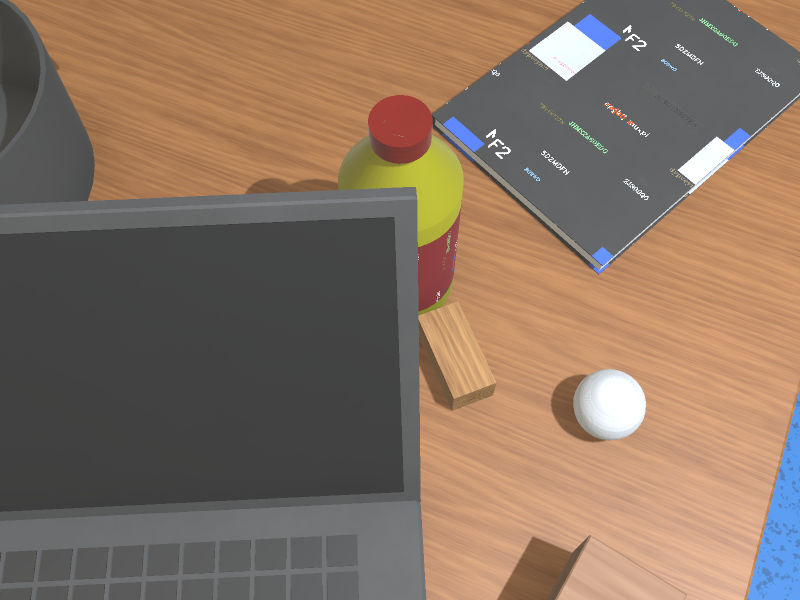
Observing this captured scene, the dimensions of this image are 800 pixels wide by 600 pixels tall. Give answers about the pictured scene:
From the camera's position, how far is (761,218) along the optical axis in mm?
563

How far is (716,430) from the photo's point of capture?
1.647 feet

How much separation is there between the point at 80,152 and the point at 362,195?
0.966 ft

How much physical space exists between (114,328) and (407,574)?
0.20m

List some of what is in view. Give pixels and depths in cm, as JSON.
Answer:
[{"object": "block", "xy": [456, 356], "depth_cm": 50.0}]

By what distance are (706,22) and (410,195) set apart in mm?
389

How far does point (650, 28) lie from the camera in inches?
24.30

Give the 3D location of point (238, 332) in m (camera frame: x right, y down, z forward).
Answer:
(-0.071, 0.014, 0.380)

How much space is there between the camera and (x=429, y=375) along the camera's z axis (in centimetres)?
51.8

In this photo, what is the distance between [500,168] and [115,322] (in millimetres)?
287

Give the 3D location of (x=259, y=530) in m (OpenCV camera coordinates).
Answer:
(-0.076, 0.124, 0.467)

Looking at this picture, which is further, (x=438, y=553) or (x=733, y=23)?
(x=733, y=23)

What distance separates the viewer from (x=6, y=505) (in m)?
0.46

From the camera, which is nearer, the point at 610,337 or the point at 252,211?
the point at 252,211

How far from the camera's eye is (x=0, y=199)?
0.49 meters

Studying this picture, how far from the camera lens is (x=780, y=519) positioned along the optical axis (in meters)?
1.25

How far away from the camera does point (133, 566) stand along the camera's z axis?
45.8cm

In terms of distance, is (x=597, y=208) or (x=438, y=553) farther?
(x=597, y=208)
